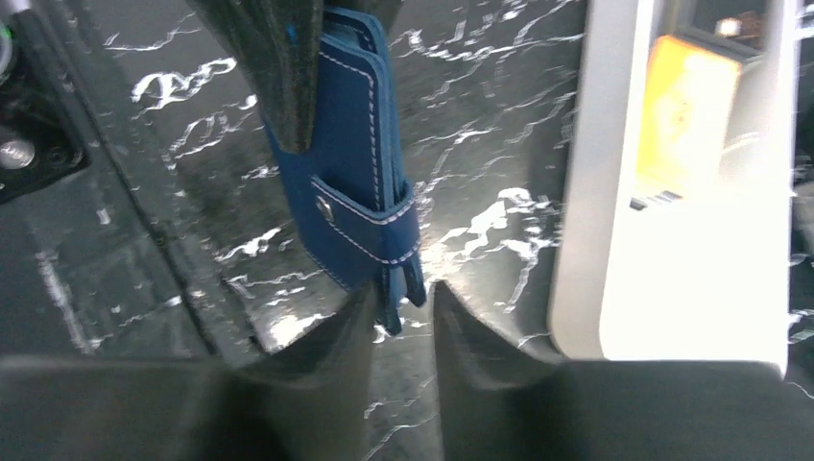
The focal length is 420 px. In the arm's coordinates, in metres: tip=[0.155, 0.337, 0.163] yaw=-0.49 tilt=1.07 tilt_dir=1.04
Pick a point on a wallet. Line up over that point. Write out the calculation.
Wallet: at (348, 187)
Where the gripper would land: (385, 283)
Error right in the picture ≈ -0.011 m
Error up in the picture ≈ 0.026 m
Picture right, in the arm's axes = (cos(yaw), sin(yaw)) = (cos(-0.49), sin(-0.49)) = (0.882, -0.471)
Picture up, in the arm's axes = (-sin(yaw), cos(yaw)) = (0.471, 0.882)
Move = error right * picture right + error up * picture up = -0.011 * (0.882, -0.471) + 0.026 * (0.471, 0.882) = (0.003, 0.028) m
Goal = tip + move = (0.155, 0.337) + (0.003, 0.028) = (0.158, 0.365) m
Distance to move = sqrt(0.003^2 + 0.028^2) = 0.028 m
Lined up before the move (within 0.02 m)? 0.028 >= 0.02, so no
